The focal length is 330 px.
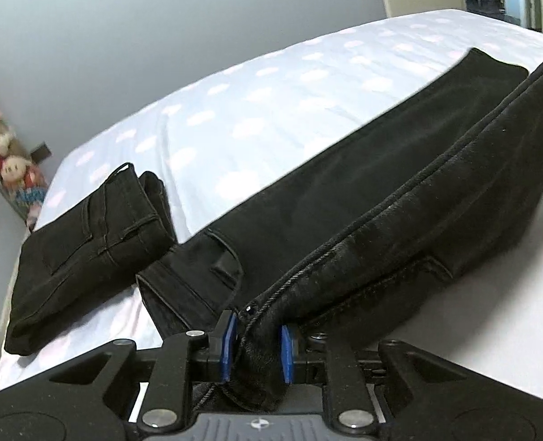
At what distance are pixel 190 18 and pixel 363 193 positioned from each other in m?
1.631

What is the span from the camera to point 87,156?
2.640 feet

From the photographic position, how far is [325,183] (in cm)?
41.0

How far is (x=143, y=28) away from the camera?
4.746 ft

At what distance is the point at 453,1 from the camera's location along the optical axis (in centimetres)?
179.0

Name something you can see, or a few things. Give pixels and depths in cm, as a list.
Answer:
- bed [257,90]: 75.4 cm

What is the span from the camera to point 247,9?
1588mm

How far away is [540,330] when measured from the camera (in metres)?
0.231

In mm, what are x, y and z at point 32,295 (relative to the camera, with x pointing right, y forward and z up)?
(-328, 366, -98)

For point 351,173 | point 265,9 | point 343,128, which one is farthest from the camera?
point 265,9

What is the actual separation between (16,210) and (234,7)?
165.8 cm

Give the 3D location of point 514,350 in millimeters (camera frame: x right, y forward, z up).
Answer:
(223, 229, -114)

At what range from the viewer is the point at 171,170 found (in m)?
0.587

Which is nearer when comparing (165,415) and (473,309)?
(165,415)

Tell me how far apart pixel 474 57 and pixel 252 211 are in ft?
2.010

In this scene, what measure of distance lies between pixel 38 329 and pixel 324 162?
17.98 inches

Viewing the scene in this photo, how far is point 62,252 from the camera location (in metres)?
0.395

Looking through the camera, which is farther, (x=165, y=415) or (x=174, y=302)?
(x=174, y=302)
